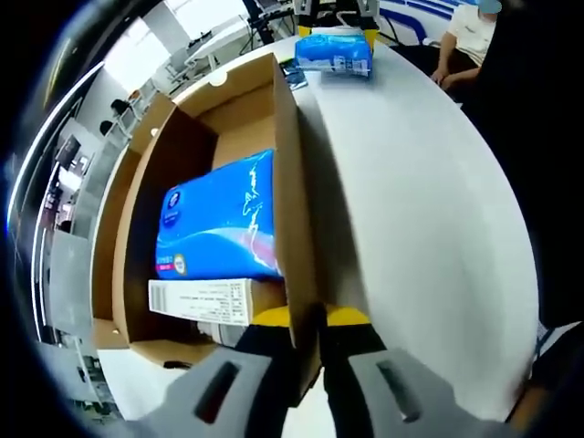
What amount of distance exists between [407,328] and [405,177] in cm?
13.8

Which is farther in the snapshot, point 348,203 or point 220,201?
point 348,203

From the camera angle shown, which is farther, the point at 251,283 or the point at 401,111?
the point at 401,111

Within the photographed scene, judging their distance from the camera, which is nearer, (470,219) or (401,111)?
(470,219)

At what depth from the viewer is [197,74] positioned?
2.53m

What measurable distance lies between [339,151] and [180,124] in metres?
0.22

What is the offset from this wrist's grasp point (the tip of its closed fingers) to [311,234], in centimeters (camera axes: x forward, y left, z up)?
(4.4, -0.9, 3.9)

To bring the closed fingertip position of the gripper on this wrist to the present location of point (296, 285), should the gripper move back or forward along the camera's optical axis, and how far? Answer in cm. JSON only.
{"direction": "back", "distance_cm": 3.1}

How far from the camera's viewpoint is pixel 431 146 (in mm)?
169

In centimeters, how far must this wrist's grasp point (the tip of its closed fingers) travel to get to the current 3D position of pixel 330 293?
3.9

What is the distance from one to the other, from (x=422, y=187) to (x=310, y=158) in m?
0.12

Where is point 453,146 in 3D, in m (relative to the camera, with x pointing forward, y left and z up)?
(0.161, -0.173, 0.087)

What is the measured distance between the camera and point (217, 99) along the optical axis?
20.5 centimetres

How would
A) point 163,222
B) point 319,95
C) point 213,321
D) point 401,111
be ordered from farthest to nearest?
point 319,95 → point 401,111 → point 163,222 → point 213,321

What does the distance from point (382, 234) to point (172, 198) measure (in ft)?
0.68

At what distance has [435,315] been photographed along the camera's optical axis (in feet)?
0.40

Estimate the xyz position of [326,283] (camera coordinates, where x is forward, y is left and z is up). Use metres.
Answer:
(0.156, -0.018, -0.052)

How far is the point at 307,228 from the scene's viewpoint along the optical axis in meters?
0.15

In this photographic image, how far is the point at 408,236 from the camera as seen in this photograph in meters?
0.15

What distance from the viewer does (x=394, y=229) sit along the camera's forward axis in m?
0.15

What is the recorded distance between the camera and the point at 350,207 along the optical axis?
173 millimetres

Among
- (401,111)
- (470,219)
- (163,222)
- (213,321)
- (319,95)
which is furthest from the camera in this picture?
(319,95)

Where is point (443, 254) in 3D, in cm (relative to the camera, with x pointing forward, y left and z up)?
(13.5, -12.0, -2.8)

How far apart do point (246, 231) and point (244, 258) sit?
0.02m

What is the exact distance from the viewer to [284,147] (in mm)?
124

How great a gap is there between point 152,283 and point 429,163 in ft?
0.96

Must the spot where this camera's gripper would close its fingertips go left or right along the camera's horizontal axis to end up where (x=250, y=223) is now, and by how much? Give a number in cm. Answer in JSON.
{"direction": "left", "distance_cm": 3.4}
